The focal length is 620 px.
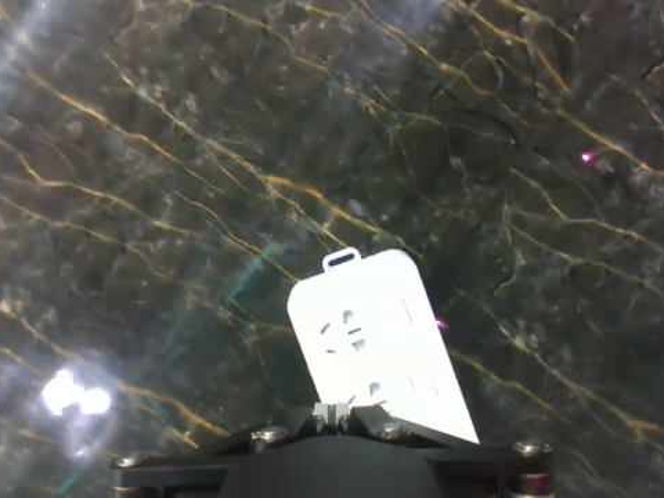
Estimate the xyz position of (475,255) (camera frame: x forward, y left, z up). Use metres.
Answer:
(0.345, -0.079, -0.003)

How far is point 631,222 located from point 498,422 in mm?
134

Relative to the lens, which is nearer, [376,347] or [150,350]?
[376,347]

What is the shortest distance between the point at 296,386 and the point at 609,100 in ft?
0.763

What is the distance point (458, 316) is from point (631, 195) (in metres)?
0.115

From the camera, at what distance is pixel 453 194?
1.123ft

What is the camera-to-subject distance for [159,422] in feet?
1.171

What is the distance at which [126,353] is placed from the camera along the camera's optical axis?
354 mm

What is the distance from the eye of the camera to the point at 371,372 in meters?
0.326

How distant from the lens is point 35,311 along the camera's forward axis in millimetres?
352

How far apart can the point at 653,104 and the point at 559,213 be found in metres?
0.077

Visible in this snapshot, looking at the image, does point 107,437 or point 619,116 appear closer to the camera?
point 619,116

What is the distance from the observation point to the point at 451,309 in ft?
1.143

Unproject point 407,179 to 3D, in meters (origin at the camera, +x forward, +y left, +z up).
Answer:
(0.342, -0.041, 0.038)

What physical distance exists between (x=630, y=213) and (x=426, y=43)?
0.145 m

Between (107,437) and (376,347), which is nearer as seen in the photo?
(376,347)

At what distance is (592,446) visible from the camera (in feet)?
1.165

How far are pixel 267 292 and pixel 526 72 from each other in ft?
0.608

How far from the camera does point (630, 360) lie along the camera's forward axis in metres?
0.349

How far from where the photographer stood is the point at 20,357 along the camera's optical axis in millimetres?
355

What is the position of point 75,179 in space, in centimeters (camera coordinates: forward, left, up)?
(34.5, 14.0, 3.8)
